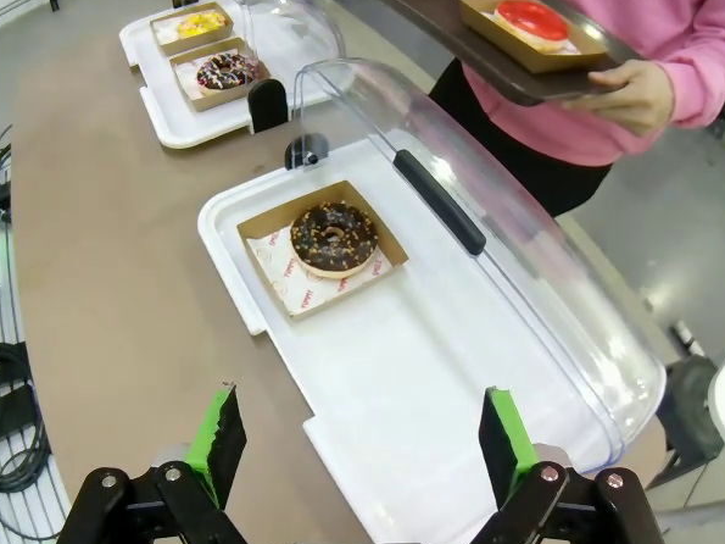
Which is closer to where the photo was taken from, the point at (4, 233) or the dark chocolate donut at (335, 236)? dark chocolate donut at (335, 236)
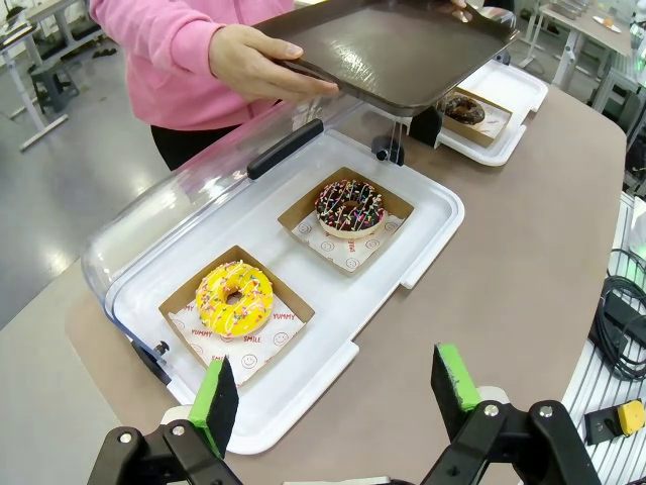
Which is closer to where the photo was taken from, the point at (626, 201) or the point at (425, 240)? point at (425, 240)
